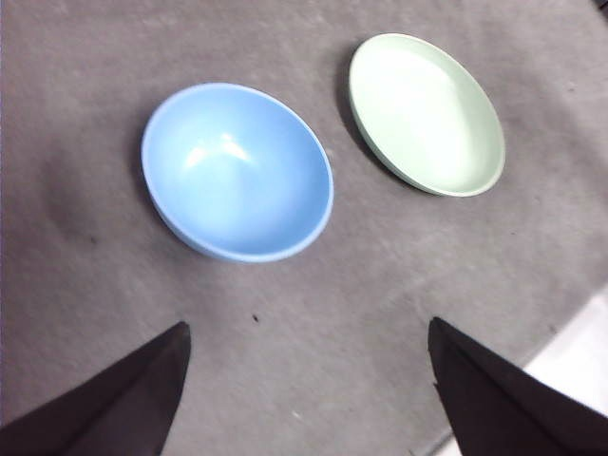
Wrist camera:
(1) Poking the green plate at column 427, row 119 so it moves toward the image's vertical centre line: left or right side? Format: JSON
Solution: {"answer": "right"}
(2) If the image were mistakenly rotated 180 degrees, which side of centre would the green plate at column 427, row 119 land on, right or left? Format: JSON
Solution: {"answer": "left"}
